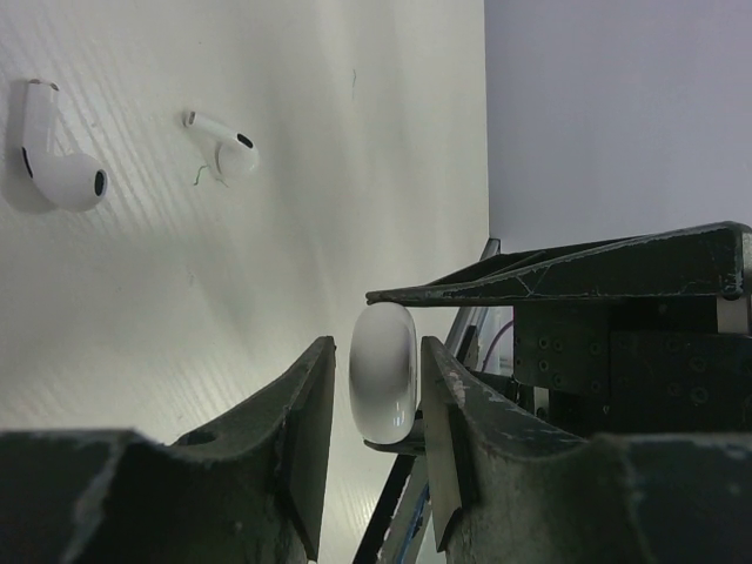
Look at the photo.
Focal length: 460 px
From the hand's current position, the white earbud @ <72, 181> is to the left.
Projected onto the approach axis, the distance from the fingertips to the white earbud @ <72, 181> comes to 1.3 centimetres.
